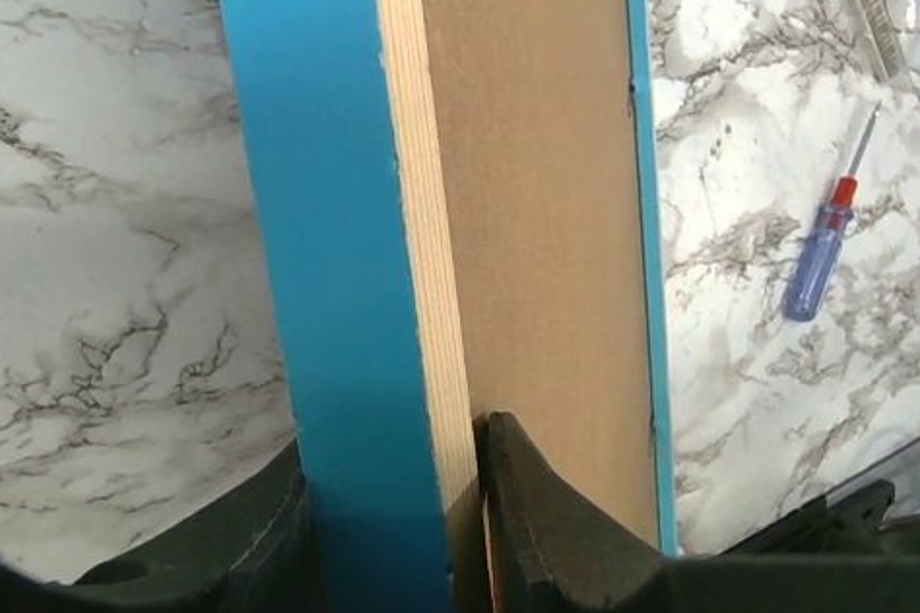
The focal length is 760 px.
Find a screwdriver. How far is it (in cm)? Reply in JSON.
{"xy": [820, 258], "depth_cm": 50.4}
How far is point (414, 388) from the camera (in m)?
0.097
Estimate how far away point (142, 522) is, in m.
0.283
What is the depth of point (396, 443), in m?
0.100
